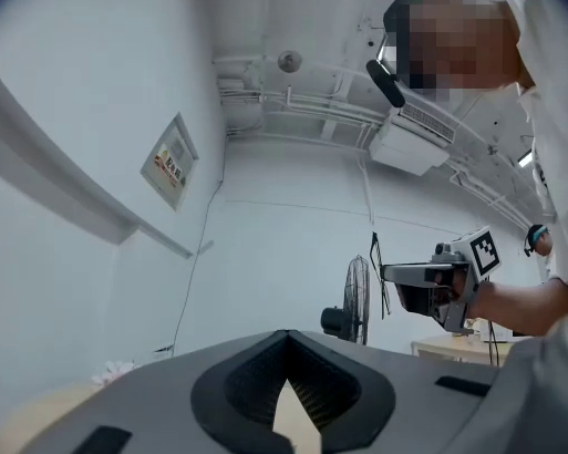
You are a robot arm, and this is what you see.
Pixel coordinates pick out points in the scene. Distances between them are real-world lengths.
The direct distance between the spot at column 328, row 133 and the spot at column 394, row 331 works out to 2.55 m.
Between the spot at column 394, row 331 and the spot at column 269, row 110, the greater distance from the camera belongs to the spot at column 269, row 110.
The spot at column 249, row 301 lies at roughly 1.40 m from the camera.
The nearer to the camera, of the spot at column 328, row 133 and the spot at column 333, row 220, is the spot at column 333, row 220.
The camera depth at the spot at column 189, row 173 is 1.33 m.
